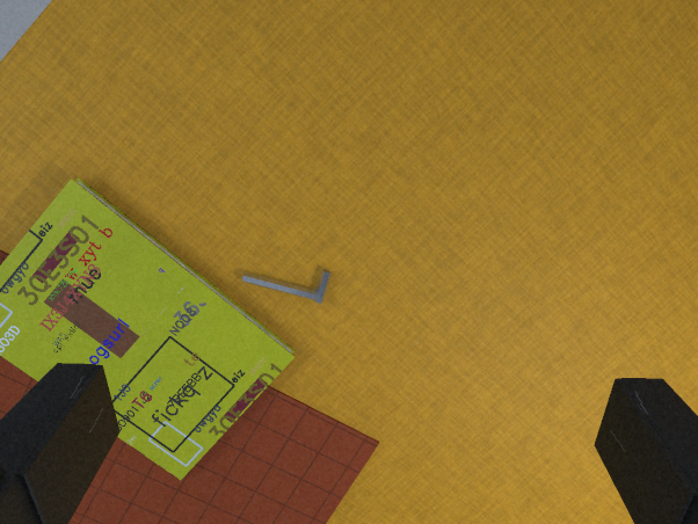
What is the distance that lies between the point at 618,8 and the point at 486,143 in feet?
0.38

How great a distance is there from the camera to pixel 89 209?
310 millimetres

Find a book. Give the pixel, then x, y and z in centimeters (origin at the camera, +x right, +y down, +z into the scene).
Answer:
[129,326], at (-14.2, 4.2, 32.9)

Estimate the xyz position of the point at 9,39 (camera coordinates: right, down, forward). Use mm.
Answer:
(-764, -500, 1140)

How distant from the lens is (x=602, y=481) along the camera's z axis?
40.1 centimetres

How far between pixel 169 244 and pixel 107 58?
0.12m

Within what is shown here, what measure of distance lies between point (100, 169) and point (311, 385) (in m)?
0.20

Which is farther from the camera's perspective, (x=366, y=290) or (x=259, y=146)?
(x=366, y=290)

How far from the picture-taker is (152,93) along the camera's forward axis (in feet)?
1.02

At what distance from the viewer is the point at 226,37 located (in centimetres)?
30.7

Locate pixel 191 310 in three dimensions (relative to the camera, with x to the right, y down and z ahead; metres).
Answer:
(-0.102, 0.031, 0.330)

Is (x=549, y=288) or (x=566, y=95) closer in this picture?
(x=566, y=95)

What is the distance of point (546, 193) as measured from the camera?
345 mm

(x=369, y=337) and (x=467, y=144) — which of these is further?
(x=369, y=337)

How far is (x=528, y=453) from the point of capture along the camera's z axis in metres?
0.39

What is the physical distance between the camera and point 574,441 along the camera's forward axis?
0.39 metres

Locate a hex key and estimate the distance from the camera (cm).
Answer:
(290, 288), 33.9 cm

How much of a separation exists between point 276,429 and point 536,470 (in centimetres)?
20.2

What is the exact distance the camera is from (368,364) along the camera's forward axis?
1.190 ft
